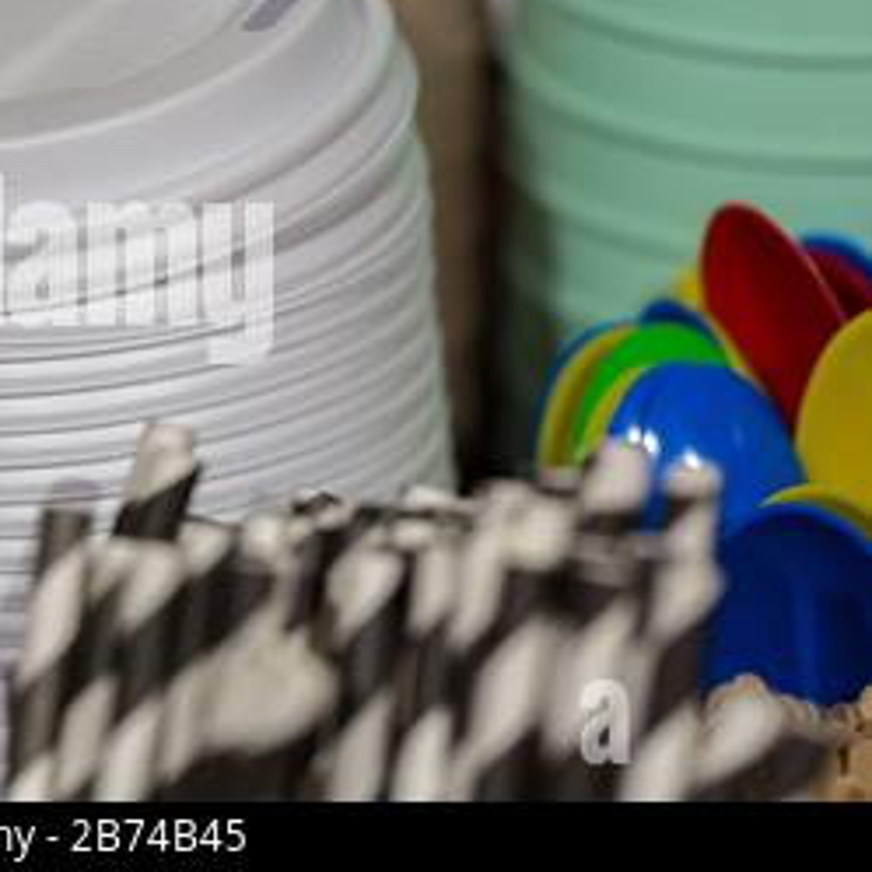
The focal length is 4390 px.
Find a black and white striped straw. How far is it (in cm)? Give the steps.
Location: (674, 639)
Opposite edges: (656, 800), (695, 467)
Apparent size = √((695 − 656)² + (800 − 467)²) = 335 px
Physical size ≈ 3.7 cm
Depth = focal length × physical size ÷ apparent size = 4390 × 3.7 ÷ 335 = 48.5 cm
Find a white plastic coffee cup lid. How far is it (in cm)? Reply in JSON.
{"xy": [33, 50], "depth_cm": 61.2}
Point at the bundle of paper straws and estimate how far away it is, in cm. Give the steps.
Location: (393, 646)
Opposite edges: (29, 646), (821, 737)
Apparent size = √((821 − 29)² + (737 − 646)²) = 797 px
Physical size ≈ 8.9 cm
Depth = focal length × physical size ÷ apparent size = 4390 × 8.9 ÷ 797 = 49.0 cm
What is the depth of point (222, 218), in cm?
56.8
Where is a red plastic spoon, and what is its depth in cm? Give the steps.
Location: (768, 302)
Opposite edges: (730, 204), (793, 428)
Apparent size = √((793 − 730)² + (428 − 204)²) = 233 px
Physical size ≈ 3.3 cm
Depth = focal length × physical size ÷ apparent size = 4390 × 3.3 ÷ 233 = 62.2 cm
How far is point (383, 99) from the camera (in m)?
0.59
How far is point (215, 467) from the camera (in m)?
0.58
